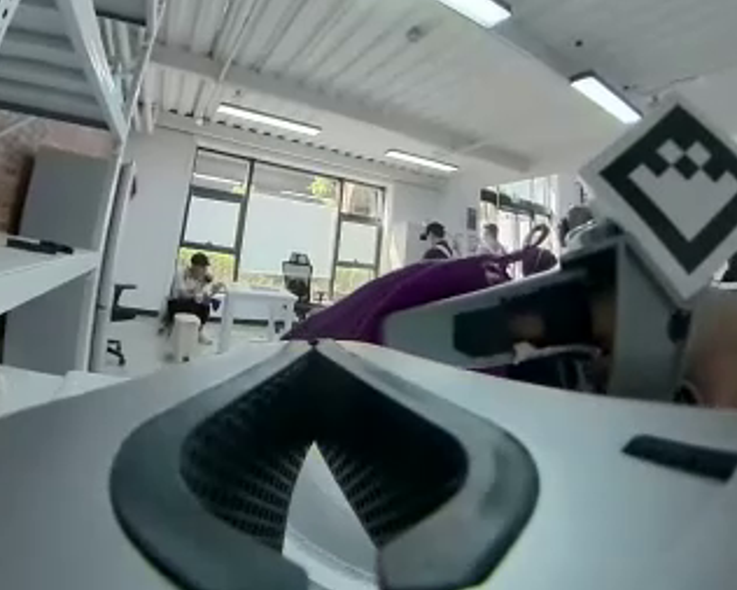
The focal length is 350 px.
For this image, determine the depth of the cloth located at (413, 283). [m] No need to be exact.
0.2 m
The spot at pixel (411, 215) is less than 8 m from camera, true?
yep
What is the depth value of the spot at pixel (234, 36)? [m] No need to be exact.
2.3 m
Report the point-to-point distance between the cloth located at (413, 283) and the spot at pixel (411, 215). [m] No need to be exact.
4.4 m
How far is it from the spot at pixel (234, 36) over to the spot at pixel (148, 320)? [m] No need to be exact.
3.6 m
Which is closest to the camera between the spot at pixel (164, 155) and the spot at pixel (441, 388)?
the spot at pixel (441, 388)
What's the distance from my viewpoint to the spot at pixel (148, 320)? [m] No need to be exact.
4.1 m
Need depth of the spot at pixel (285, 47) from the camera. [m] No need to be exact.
2.5 m
